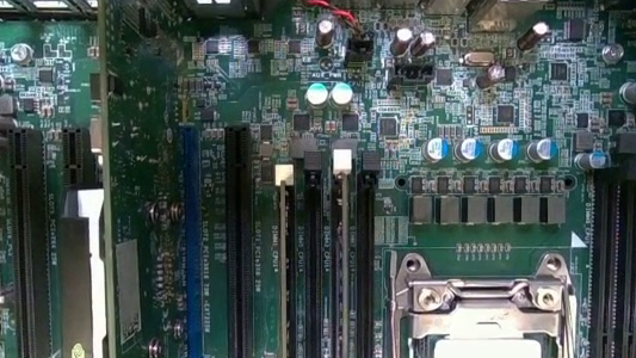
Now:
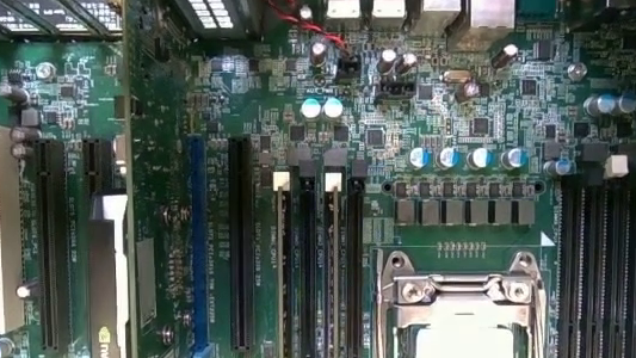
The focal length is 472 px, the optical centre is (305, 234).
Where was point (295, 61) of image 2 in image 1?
[299, 42]
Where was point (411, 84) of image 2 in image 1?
[428, 67]
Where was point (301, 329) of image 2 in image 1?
[305, 340]
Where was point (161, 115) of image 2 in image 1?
[147, 97]
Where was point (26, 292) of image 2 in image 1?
[0, 299]
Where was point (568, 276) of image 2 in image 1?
[602, 280]
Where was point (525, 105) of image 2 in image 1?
[555, 91]
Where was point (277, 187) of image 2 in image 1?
[279, 182]
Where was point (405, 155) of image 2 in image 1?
[421, 147]
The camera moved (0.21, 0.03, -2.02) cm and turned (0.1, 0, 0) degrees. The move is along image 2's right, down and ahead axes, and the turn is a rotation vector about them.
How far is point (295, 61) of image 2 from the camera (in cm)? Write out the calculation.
Match in image 1: (299, 42)
Lens distortion: small
With the camera's turn undone = (299, 42) rotated by (-0.1, 0, 0) degrees = (299, 43)
Disparity in y = 43 - 61 = -18 px
Pixels from centre = 43 - 234 = -191 px
Depth = (focal length * move down - pixels from centre * move ahead) / disparity = (472 * 0.03 - (-191) * (-2.02)) / (-18) = (14.16 - 385.82) / (-18) = -371.66 / (-18) = 20.6 cm
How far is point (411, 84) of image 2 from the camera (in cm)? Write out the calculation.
Match in image 1: (428, 67)
Lens distortion: small
With the camera's turn undone = (428, 67) rotated by (-0.1, 0, 0) degrees = (428, 68)
Disparity in x = 428 - 411 = 17 px
Pixels from centre = 428 - 305 = 123 px
Depth = (focal length * move right - pixels from centre * move ahead) / disparity = (472 * 0.21 - 123 * (-2.02)) / 17 = (99.12 - (-248.46)) / 17 = 347.58 / 17 = 20.4 cm
